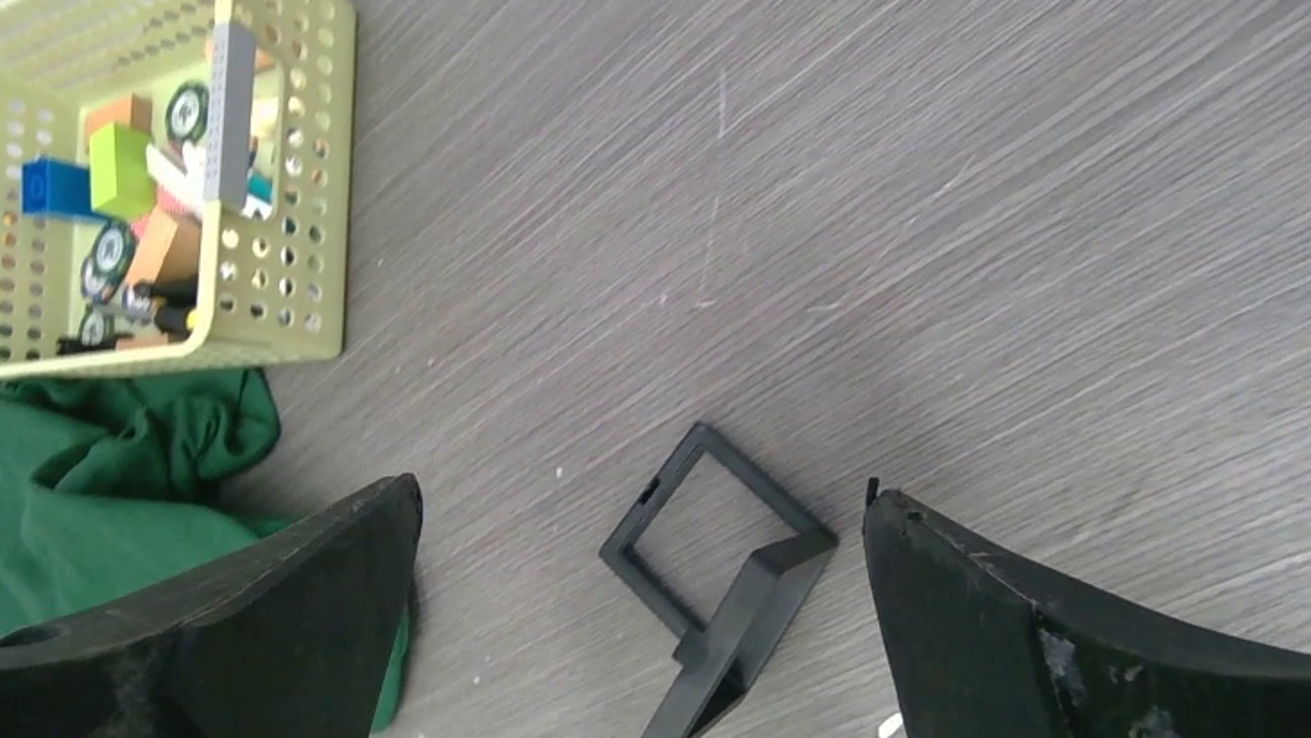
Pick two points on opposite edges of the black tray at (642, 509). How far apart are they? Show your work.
Physical size ≈ 7.8 cm
Opposite edges: (609, 538), (769, 658)
Size in the image = √((769 − 609)² + (658 − 538)²) = 200 px
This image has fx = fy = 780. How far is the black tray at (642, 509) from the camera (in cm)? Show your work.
Distance = focal length × physical size ÷ size in the image = 780 × 7.8 ÷ 200 = 30.4 cm
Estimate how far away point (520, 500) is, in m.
0.34
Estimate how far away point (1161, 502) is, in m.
0.24
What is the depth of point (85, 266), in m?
0.51
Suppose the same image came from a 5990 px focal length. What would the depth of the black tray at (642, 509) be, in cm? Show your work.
Distance = focal length × physical size ÷ size in the image = 5990 × 7.8 ÷ 200 = 233.6 cm
